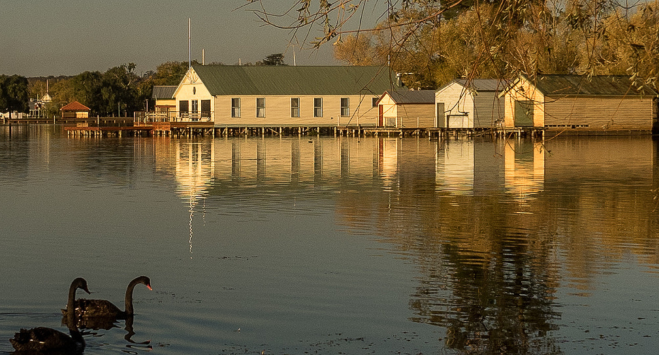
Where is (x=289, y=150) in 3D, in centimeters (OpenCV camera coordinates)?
(-287, -195, 7228)

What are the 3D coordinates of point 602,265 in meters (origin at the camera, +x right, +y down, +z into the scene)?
(5.41, 1.72, 20.91)

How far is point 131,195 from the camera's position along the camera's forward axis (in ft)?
123

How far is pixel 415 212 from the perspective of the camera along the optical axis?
3117cm

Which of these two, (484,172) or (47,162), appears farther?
(47,162)

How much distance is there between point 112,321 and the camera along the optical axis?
15401 millimetres

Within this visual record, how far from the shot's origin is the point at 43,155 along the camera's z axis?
68.7 metres

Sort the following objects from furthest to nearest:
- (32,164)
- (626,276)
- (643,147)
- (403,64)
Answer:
(643,147), (32,164), (626,276), (403,64)

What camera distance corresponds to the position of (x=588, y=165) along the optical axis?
52517mm

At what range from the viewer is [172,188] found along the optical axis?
4039cm

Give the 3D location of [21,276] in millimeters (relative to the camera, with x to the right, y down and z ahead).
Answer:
(-6005, 1927, 19842)

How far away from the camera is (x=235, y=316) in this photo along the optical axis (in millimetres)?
16128

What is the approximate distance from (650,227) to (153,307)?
15066 mm

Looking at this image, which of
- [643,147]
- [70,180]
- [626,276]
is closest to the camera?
[626,276]

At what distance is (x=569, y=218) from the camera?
28.9 meters

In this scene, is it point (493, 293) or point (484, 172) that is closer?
point (493, 293)

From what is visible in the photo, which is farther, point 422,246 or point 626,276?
point 422,246

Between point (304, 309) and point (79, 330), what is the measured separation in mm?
3707

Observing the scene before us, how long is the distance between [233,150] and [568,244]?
50246 mm

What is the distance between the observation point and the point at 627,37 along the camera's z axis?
961cm

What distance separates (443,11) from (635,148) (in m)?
63.8

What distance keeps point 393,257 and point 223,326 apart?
715 cm

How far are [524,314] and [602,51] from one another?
6.33 m
